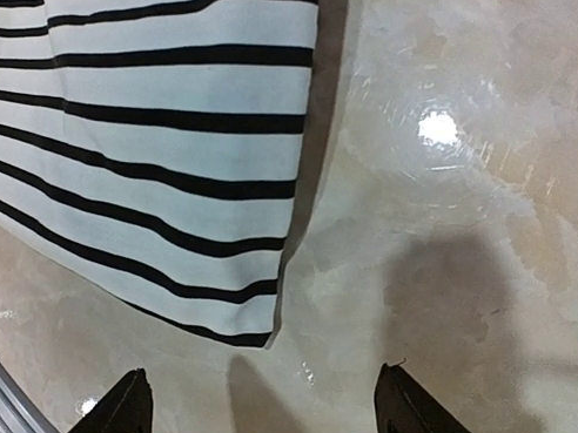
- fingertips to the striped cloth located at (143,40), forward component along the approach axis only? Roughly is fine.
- Around 0.07m
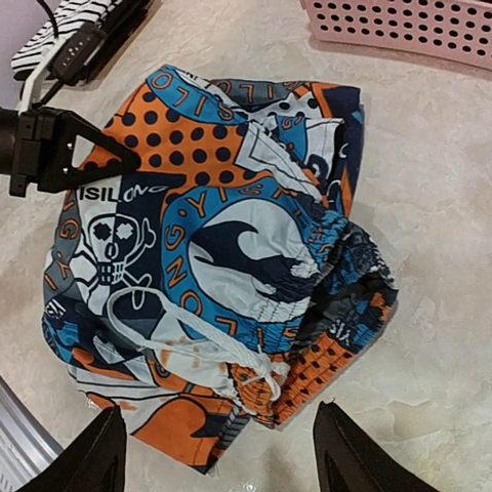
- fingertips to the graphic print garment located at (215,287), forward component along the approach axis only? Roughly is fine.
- Around 0.13m
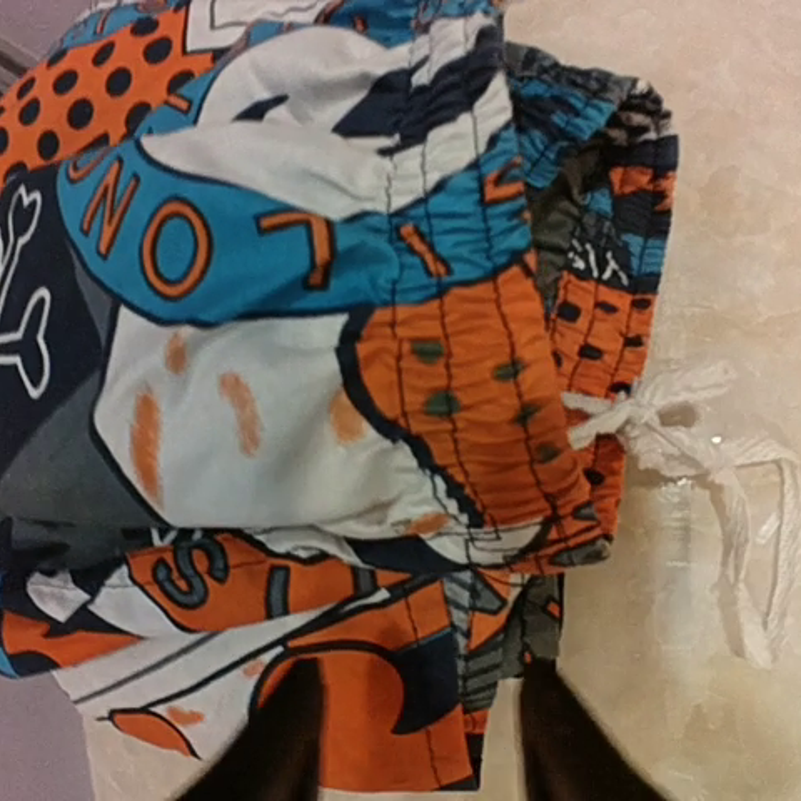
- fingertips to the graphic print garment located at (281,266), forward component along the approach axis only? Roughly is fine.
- Around 0.04m
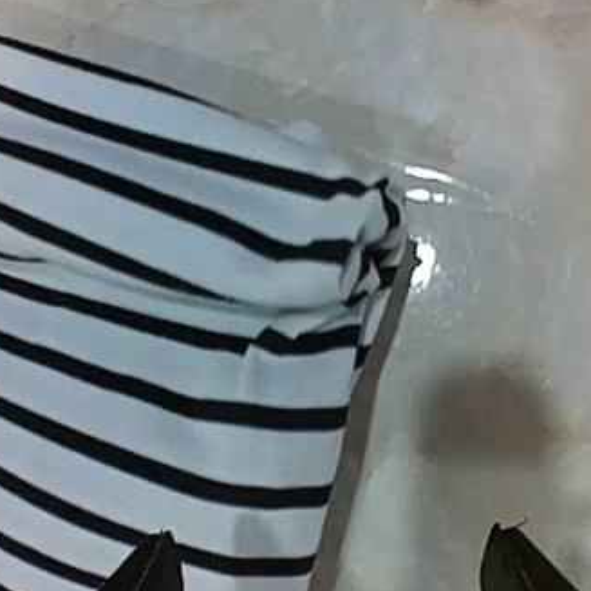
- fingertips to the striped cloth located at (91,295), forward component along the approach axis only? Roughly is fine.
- Around 0.08m
